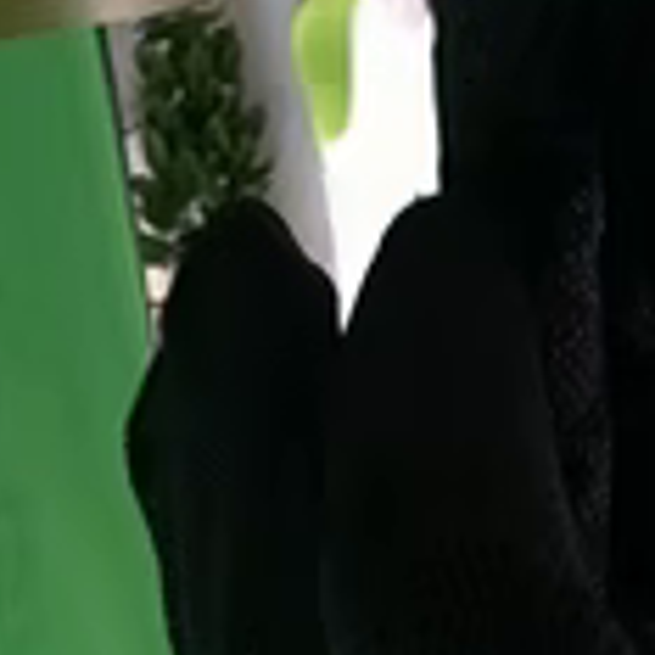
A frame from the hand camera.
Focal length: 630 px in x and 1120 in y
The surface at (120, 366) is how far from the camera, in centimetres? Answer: Approx. 138cm
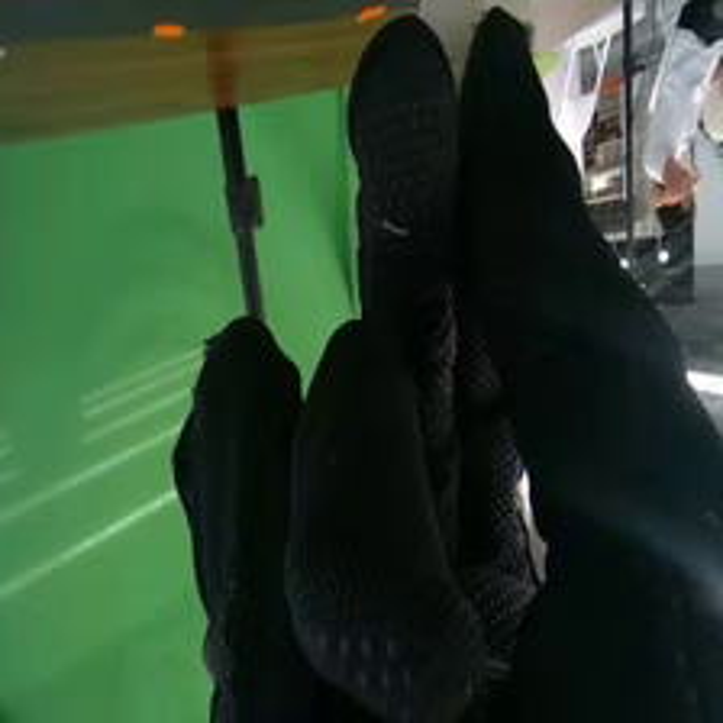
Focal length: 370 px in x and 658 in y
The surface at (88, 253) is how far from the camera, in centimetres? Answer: Approx. 97cm
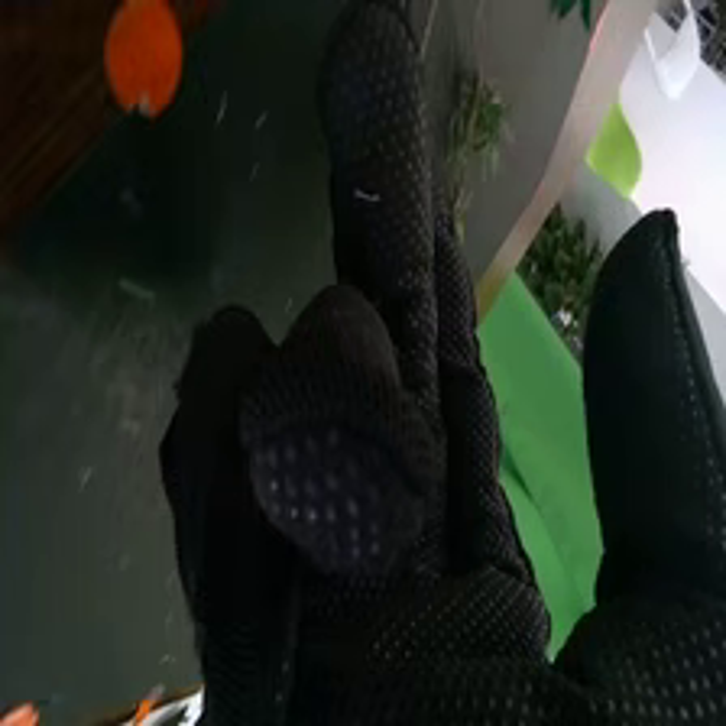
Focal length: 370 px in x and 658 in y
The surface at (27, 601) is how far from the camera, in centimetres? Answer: Approx. 11cm
